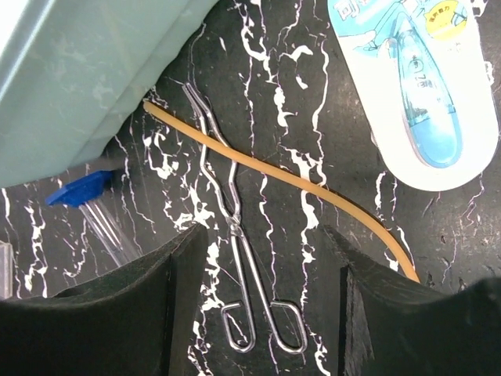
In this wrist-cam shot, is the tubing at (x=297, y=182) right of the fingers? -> yes
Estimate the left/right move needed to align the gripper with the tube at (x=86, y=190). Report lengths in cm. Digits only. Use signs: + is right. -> -15.6
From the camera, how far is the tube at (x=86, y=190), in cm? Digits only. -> 29.2
